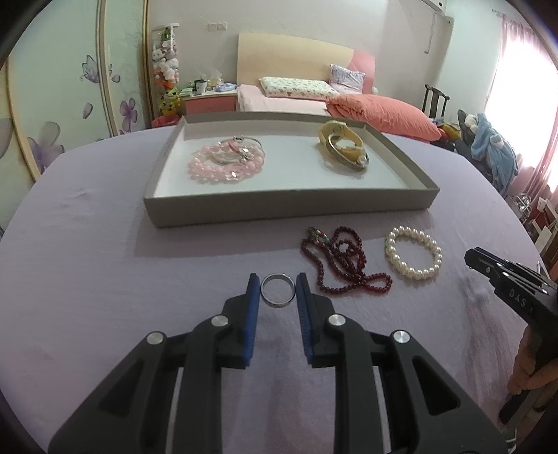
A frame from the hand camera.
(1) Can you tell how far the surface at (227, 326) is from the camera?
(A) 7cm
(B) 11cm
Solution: A
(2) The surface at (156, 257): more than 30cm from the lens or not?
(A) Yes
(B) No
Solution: B
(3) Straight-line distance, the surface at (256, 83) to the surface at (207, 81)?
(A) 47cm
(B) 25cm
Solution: A
